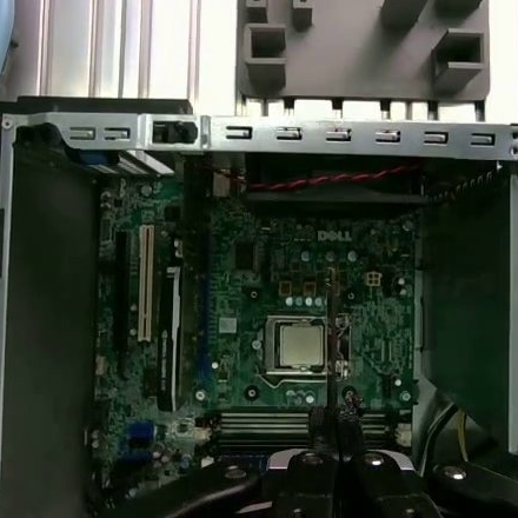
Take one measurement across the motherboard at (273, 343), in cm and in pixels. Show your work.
Real span ≈ 24.4 cm
Edge pixels: (97, 341), (413, 345)
Apparent span = √((413 − 97)² + (345 − 341)²) = 316 px
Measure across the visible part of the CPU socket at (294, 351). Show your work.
Real span ≈ 4.6 cm
Edge pixels: (294, 316), (294, 376)
Apparent span = 376 − 316 = 60 px
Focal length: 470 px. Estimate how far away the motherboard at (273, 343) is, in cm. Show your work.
Distance = focal length × real span ÷ apparent span = 470 × 24.4 ÷ 316 = 36.3 cm
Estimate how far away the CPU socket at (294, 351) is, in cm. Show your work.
Distance = focal length × real span ÷ apparent span = 470 × 4.6 ÷ 60 = 36.0 cm
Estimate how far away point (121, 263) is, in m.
0.35
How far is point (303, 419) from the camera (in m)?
0.36
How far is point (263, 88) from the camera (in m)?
0.38
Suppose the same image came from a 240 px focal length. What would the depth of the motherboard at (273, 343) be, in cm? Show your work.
Distance = focal length × real span ÷ apparent span = 240 × 24.4 ÷ 316 = 18.5 cm
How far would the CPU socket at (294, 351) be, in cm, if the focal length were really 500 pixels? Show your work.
Distance = focal length × real span ÷ apparent span = 500 × 4.6 ÷ 60 = 38.3 cm
